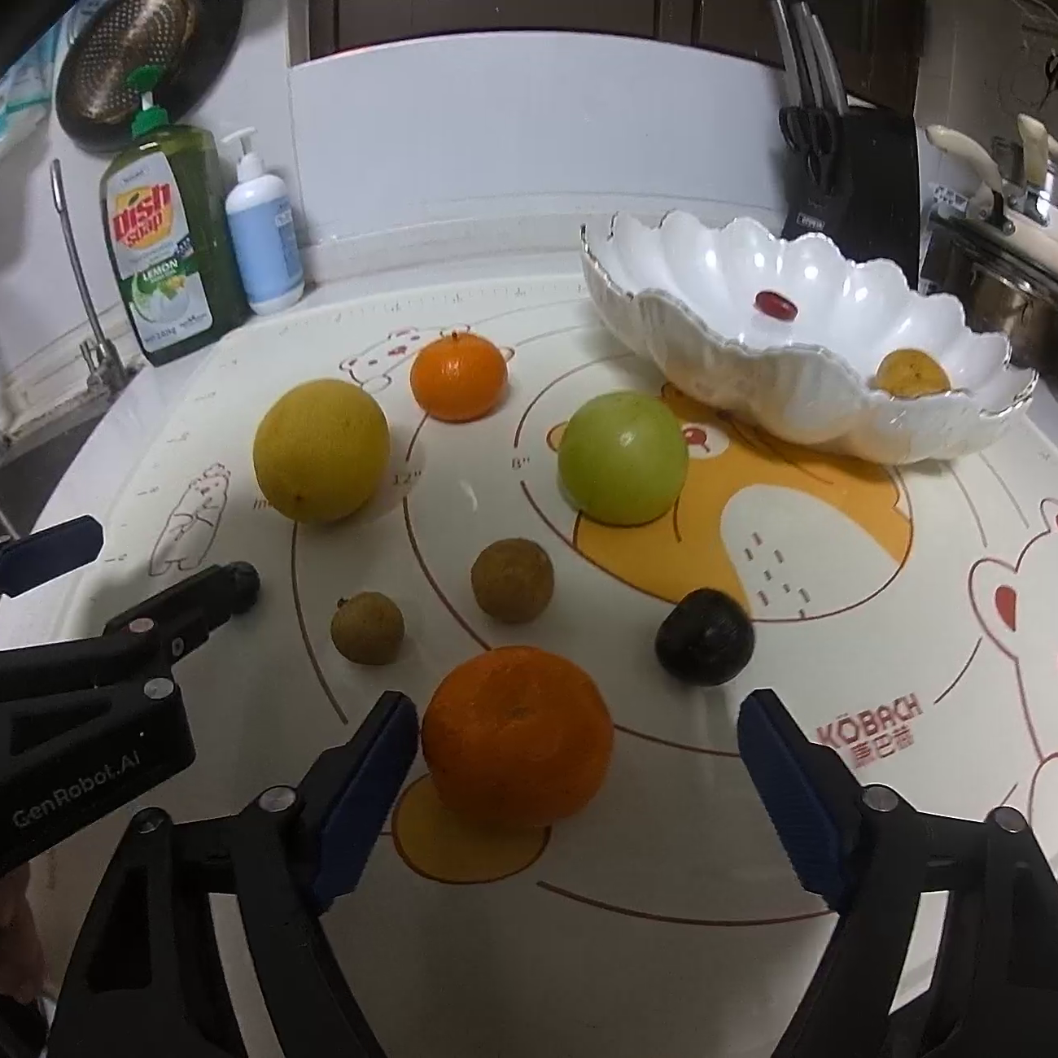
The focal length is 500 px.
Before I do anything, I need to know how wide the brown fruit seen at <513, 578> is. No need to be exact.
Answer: 25 millimeters
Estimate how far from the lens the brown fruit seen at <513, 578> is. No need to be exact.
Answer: 148 millimeters
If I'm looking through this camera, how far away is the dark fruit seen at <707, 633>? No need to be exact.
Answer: 135 millimeters
